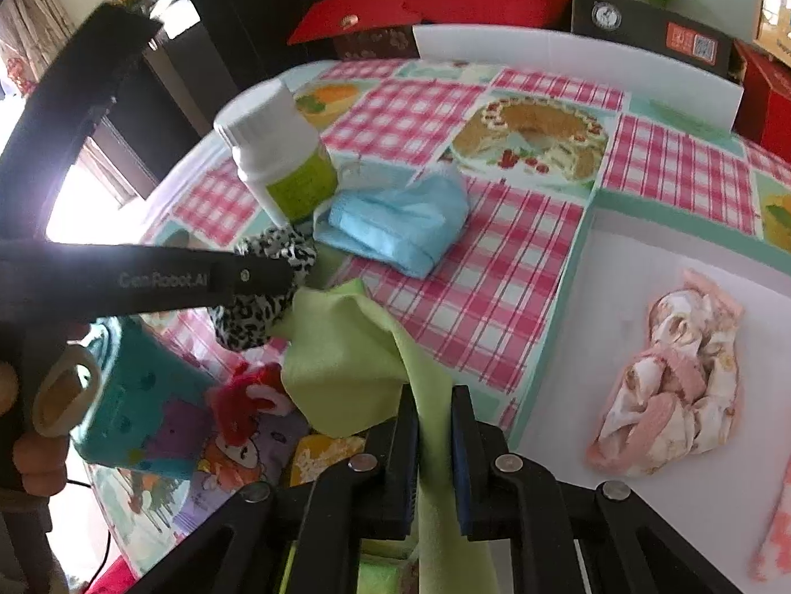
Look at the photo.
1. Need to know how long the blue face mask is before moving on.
8.5 centimetres
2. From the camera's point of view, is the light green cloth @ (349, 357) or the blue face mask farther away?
the blue face mask
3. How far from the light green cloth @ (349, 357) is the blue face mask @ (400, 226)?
9.2 centimetres
